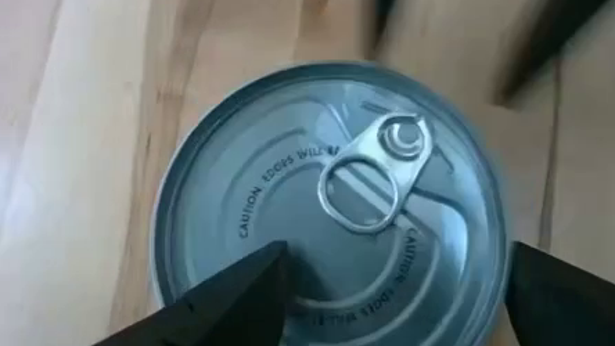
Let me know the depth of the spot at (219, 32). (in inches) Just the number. 6.2
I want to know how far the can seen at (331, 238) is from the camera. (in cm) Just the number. 10.1
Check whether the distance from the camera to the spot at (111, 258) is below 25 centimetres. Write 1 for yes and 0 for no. 1
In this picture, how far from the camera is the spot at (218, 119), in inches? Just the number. 4.4
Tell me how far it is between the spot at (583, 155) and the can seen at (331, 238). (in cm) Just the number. 8.7
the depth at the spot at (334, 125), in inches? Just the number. 4.2
